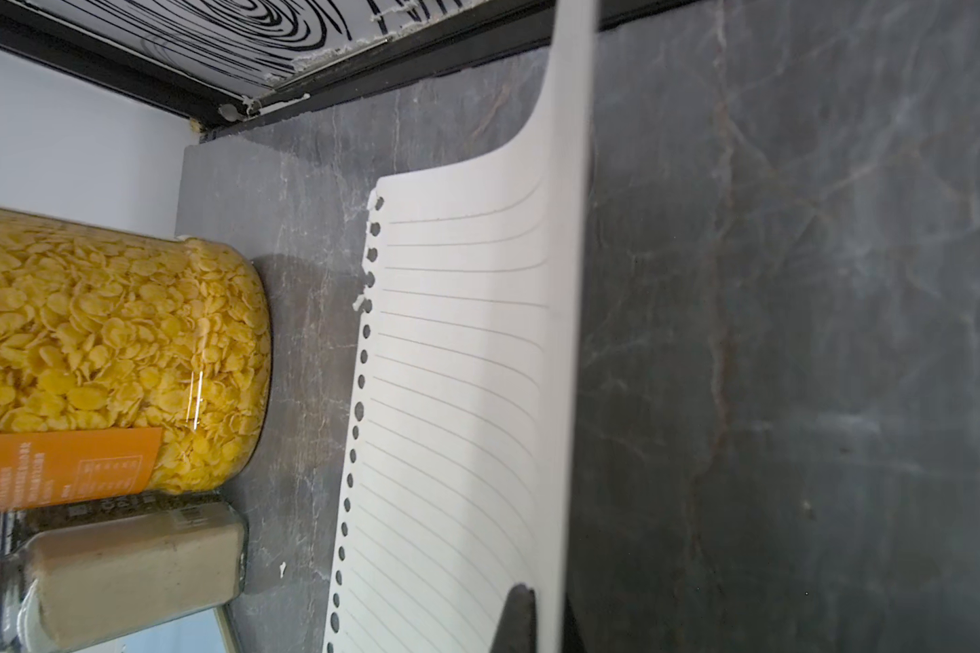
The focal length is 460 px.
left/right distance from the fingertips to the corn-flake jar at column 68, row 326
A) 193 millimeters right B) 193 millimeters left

B

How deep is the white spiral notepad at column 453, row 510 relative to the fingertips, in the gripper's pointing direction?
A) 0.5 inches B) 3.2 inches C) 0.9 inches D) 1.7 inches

D

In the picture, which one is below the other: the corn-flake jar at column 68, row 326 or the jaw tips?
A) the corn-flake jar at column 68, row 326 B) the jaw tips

B

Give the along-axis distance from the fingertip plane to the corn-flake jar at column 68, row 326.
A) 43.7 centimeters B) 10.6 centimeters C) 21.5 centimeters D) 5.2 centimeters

B

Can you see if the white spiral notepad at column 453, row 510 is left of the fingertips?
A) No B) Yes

B

